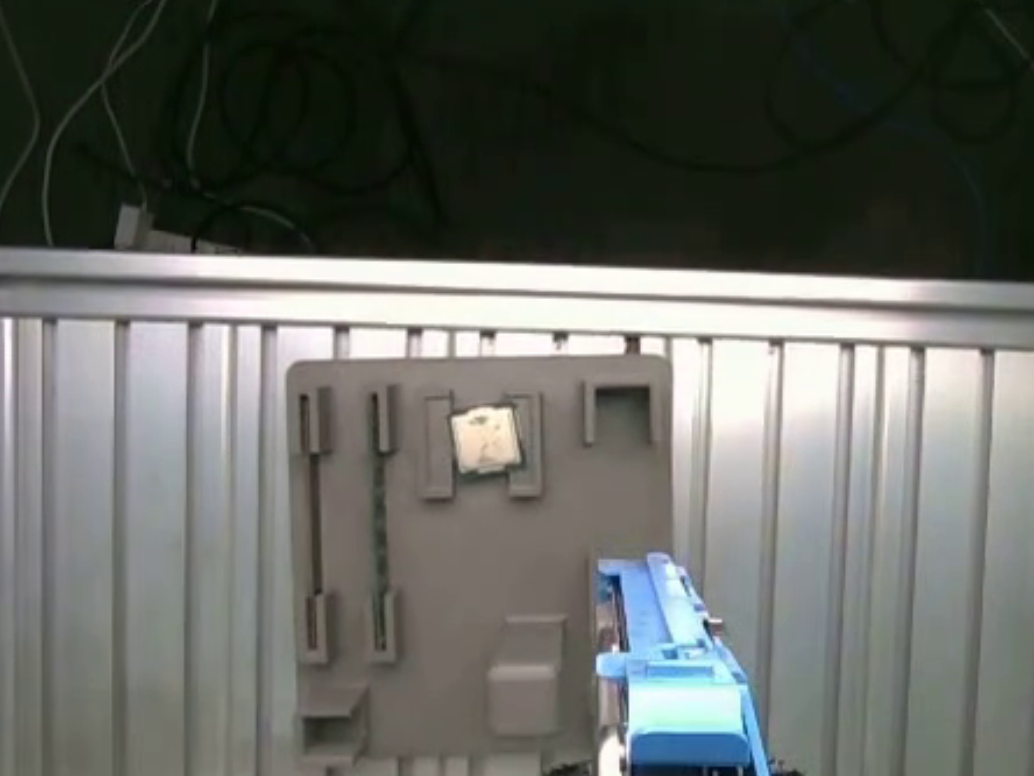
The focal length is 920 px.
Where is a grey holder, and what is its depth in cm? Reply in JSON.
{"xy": [462, 490], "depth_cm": 50.0}
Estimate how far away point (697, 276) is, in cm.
50.4
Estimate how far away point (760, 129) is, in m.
1.31
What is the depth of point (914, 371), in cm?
51.4
